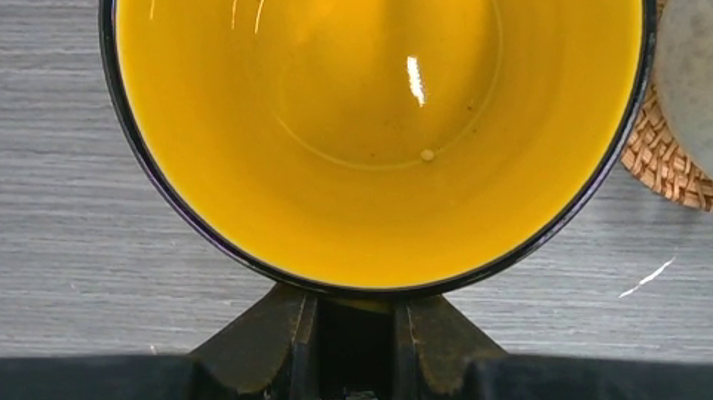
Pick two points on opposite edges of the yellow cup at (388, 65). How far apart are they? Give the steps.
Physical span ≈ 8.9 cm
Opposite edges: (105, 65), (647, 65)
Span in pixels = 647 - 105 = 542 px
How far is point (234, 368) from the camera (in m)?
0.073
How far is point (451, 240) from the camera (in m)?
0.108
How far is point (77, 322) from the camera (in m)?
0.217
